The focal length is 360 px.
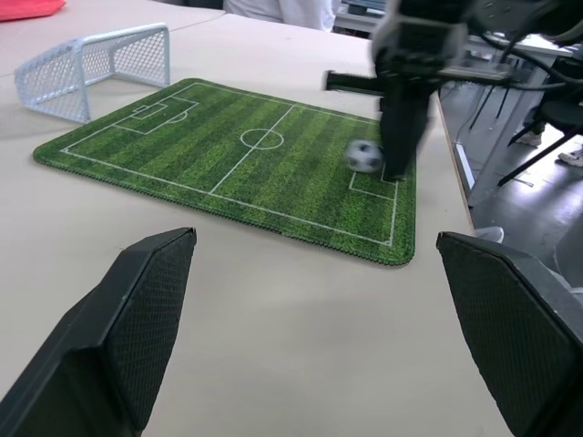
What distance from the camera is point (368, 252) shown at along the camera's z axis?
188 mm

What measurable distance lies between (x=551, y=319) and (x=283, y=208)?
15.9 centimetres

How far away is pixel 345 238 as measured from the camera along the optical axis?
195 millimetres

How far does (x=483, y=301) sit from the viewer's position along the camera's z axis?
0.079 m

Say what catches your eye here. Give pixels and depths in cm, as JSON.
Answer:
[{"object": "ball", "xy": [365, 157], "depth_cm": 26.3}]

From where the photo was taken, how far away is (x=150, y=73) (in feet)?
1.170

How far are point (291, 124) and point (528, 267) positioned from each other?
25.7 cm

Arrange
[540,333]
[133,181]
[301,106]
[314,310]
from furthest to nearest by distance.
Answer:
[301,106] → [133,181] → [314,310] → [540,333]

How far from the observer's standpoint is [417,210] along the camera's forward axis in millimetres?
229

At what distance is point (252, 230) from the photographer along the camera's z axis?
0.194m

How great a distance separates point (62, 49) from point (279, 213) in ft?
0.588

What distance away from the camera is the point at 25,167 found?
0.705 ft

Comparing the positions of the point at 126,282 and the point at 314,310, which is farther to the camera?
the point at 314,310

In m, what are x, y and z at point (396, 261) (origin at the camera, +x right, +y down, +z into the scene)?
(0.055, 0.022, 0.187)

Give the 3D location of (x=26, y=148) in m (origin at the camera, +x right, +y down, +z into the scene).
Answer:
(-0.173, -0.046, 0.232)

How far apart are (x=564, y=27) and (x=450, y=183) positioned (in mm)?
141

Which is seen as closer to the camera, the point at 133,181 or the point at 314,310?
the point at 314,310

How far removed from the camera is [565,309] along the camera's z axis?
6.1 centimetres
